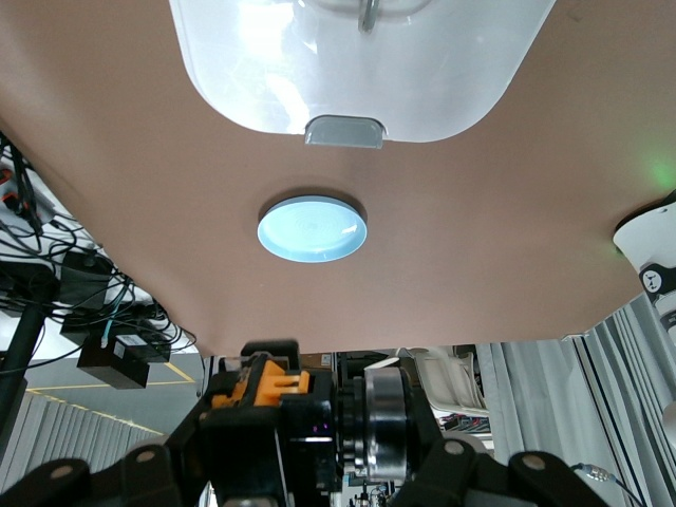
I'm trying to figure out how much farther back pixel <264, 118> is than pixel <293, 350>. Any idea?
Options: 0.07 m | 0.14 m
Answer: 0.14 m
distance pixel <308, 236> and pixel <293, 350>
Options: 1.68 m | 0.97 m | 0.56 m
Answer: 0.56 m
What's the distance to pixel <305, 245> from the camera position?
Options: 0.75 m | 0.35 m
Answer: 0.75 m
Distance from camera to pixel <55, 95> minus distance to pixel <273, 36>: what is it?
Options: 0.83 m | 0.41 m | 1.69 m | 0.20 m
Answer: 0.20 m
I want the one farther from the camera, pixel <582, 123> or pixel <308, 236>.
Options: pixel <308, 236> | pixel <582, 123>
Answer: pixel <308, 236>
